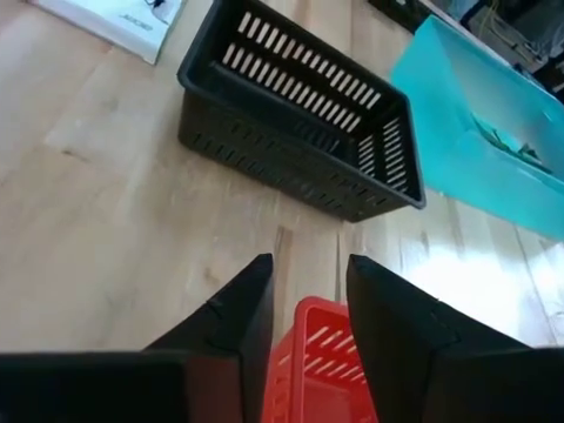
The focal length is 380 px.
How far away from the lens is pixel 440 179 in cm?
34.0

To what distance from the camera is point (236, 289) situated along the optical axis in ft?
0.270

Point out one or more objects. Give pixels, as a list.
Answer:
- red bin (311, 341)

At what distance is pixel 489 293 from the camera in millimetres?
313

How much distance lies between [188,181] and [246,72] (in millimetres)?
107

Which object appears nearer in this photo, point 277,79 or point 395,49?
point 277,79

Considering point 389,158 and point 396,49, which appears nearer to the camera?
point 389,158

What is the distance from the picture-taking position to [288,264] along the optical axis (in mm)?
223

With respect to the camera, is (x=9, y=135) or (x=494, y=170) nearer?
(x=9, y=135)

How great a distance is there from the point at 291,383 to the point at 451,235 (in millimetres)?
248

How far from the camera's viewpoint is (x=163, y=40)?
252 millimetres

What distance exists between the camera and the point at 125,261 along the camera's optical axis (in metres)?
0.176

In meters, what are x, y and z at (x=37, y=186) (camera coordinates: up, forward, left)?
(0.011, 0.172, 0.111)

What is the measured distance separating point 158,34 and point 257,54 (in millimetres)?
68

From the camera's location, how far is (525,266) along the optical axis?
36.7 cm

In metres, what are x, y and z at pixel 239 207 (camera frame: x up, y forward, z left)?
(0.002, 0.225, 0.025)

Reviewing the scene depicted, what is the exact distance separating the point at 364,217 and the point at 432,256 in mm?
83

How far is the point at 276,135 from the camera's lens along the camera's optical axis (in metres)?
0.196
